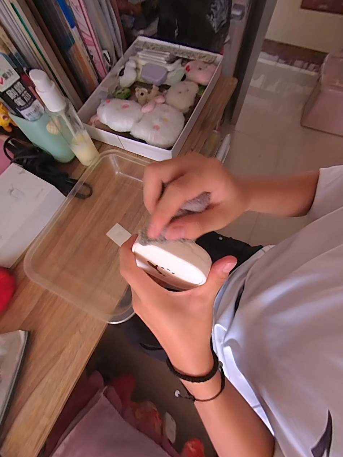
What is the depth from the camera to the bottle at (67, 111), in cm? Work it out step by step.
Edges: (36, 69), (91, 164)
True size parallel to the image plane ~ 18.8 cm
Apparent size = sqrt((91 - 36)**2 + (164 - 69)**2) = 110 px
Focal length ~ 200 px
Distance = focal length * true size / apparent size = 200 * 18.8 / 110 = 34.2 cm
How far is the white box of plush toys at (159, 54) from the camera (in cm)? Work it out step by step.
Edges: (173, 43), (118, 148)
True size parallel to the image plane ~ 26.3 cm
Apparent size = sqrt((173 - 118)**2 + (148 - 43)**2) = 119 px
Distance = focal length * true size / apparent size = 200 * 26.3 / 119 = 44.2 cm
